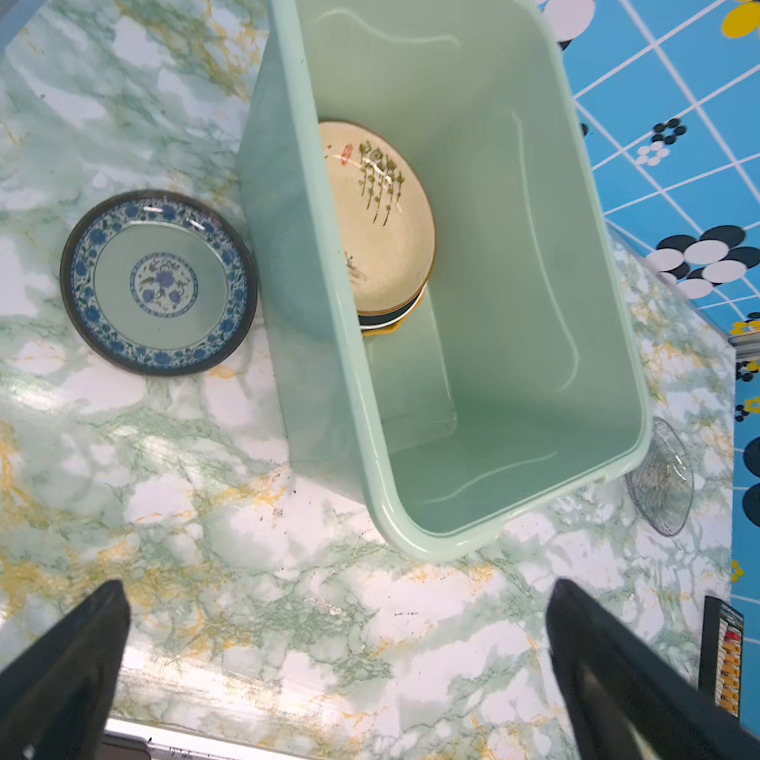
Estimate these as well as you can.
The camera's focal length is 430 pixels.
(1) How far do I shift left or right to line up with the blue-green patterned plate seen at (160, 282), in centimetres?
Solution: Left: 15 cm
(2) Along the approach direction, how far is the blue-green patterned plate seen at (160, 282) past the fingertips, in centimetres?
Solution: Approximately 30 cm
